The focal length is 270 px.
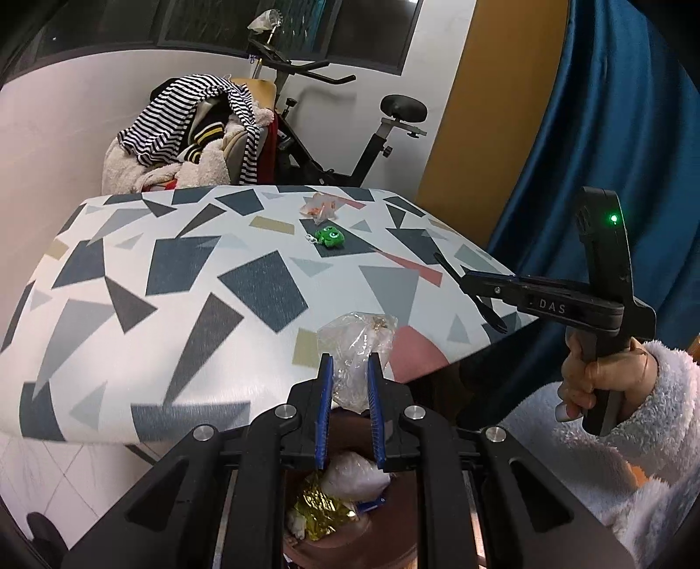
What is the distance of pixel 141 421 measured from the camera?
0.165m

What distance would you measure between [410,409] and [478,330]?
1.115ft

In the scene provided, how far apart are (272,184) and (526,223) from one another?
100.9 centimetres

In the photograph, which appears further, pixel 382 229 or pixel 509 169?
pixel 509 169

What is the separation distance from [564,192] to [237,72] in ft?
5.520

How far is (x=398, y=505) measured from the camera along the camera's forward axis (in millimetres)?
385

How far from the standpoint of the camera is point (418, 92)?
3.478ft

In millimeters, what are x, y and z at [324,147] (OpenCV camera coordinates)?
(-135, -809, 1362)

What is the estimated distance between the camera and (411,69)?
997 millimetres

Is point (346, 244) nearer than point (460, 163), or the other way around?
point (346, 244)

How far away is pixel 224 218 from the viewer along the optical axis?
46.3 centimetres

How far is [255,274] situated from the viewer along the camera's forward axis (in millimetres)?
357

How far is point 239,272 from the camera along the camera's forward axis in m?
0.352

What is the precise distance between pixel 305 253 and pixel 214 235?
0.531 ft

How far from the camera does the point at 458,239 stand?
2.092 ft

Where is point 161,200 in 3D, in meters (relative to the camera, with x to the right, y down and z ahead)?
(-0.422, -0.204, 0.476)

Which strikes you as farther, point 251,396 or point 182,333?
point 182,333

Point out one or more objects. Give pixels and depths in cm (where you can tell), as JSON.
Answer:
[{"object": "table", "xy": [183, 280], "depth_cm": 31.1}, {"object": "crumpled clear plastic bag", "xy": [357, 350]}]
